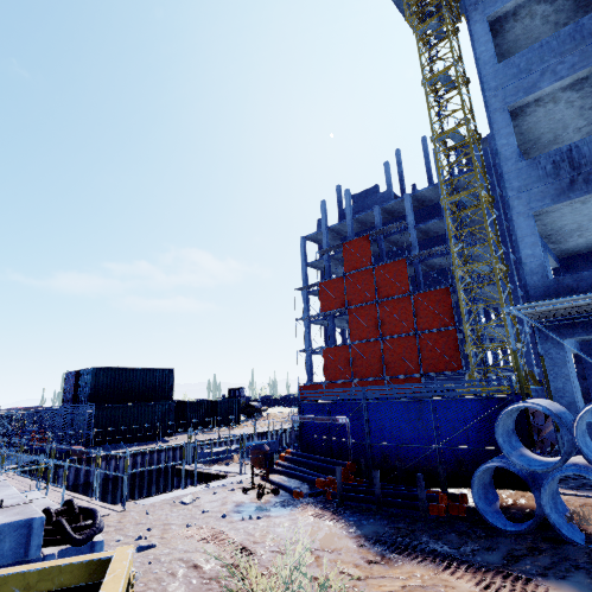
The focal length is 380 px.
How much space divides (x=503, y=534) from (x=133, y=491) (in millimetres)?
21373

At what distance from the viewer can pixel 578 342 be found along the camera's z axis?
1656 centimetres

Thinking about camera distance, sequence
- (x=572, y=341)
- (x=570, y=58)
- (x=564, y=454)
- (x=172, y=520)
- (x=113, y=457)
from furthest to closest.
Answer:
(x=113, y=457) > (x=572, y=341) > (x=570, y=58) > (x=172, y=520) > (x=564, y=454)

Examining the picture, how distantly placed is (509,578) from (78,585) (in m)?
5.86

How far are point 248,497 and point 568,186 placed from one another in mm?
12896

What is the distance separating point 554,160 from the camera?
37.4 feet

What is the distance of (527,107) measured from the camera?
525 inches

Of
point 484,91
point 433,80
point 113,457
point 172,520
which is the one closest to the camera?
point 172,520

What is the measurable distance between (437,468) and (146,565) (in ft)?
21.8

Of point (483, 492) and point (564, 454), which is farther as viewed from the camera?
point (483, 492)

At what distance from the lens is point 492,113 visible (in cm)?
1292

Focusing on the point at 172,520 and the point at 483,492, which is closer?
the point at 483,492

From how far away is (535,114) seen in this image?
13.7 m

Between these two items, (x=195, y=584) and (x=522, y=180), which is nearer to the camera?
(x=195, y=584)

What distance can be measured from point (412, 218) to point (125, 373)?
3179 cm

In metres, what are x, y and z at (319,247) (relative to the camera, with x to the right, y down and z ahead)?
(3.64, -7.23, 55.47)

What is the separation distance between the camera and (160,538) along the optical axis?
7.84m

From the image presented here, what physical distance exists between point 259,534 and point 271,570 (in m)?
1.48

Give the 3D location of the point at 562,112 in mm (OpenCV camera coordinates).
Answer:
(9996, -6881, 13635)

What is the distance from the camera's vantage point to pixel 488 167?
4027 centimetres

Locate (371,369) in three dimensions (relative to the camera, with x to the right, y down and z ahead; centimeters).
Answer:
(806, 763, 3972)

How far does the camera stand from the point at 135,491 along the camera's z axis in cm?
2243

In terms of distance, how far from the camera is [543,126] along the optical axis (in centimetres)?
1438
